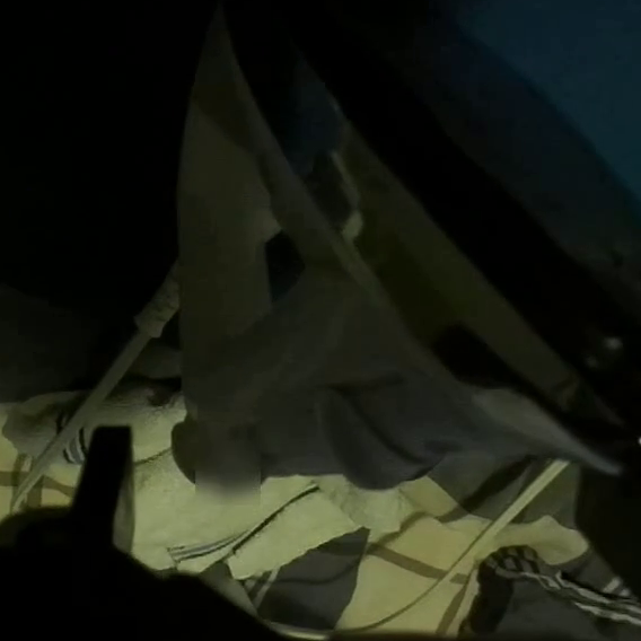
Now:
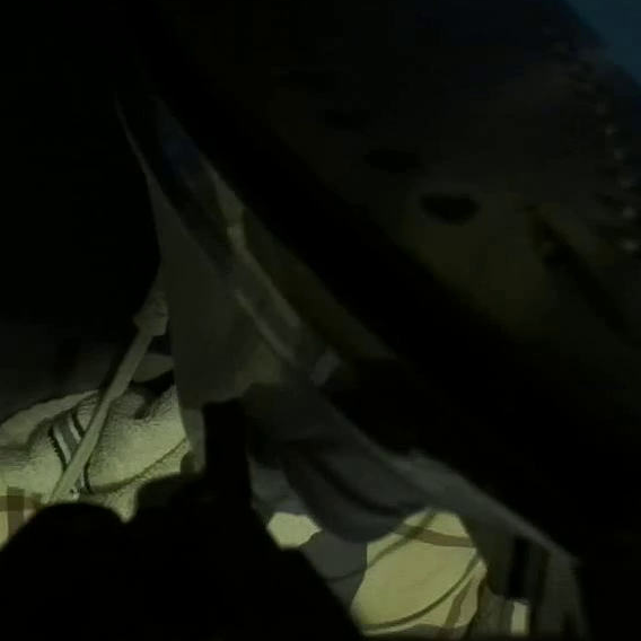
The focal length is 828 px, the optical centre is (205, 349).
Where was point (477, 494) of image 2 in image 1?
on the gripper
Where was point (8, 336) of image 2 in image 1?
[56, 320]
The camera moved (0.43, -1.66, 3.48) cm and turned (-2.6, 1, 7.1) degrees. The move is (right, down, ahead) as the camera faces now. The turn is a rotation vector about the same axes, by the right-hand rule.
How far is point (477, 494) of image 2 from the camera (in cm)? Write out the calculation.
Same point in image 1: it moves with the camera, so can't triangulate
Estimated depth ≈ 11.4 cm
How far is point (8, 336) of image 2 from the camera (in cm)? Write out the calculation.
Same point in image 1: (56, 320)
Lens distortion: small
With the camera's turn undone = (56, 320) rotated by (2.6, -1, -7.1) degrees = (36, 302)
Disparity in y = 302 - 336 = -34 px
Pixels from centre = 302 - 349 = -47 px
Depth = (focal length · move down - pixels from centre · move ahead) / disparity = (828 · (-1.66) - (-47) · 3.48) / (-34) = (-1374.48 - (-163.56)) / (-34) = -1210.92 / (-34) = 35.6 cm
